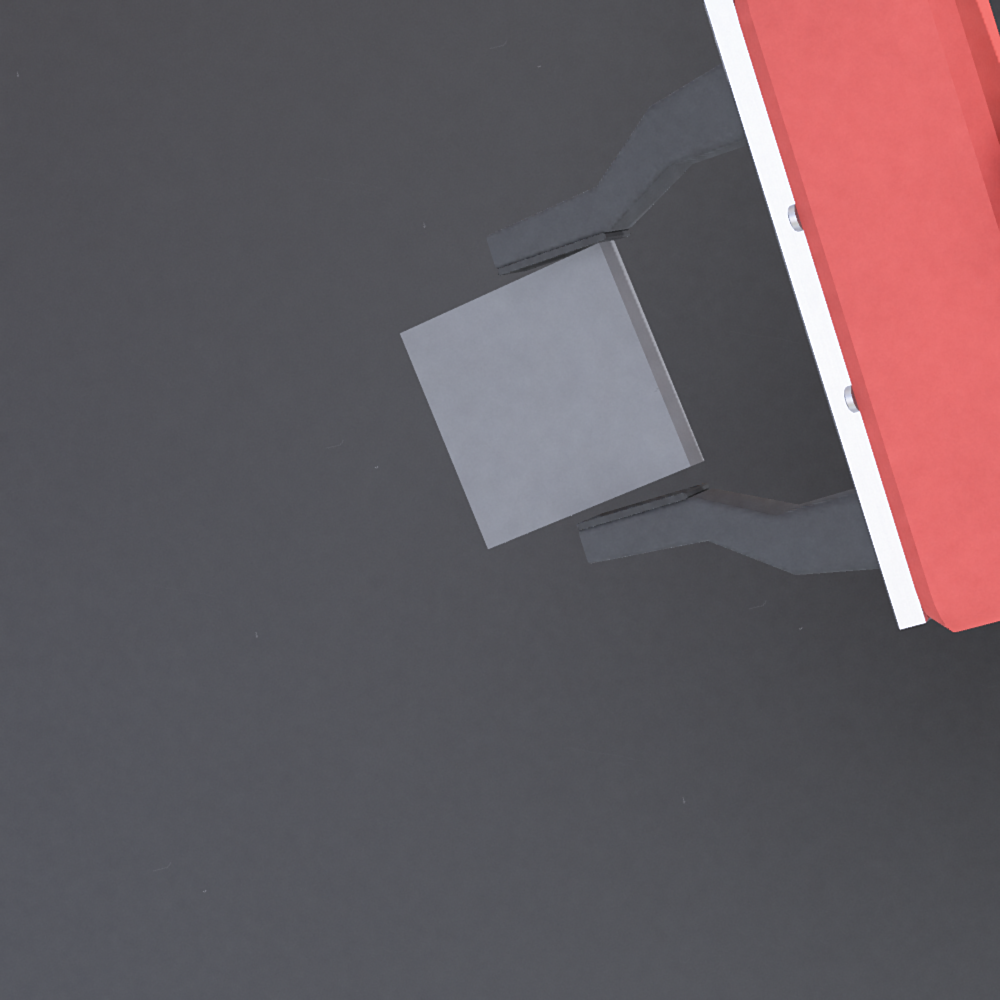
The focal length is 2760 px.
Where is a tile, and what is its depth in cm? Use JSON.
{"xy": [551, 394], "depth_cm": 52.7}
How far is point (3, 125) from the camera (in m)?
1.551
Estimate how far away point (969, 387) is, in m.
0.482
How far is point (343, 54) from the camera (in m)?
1.556
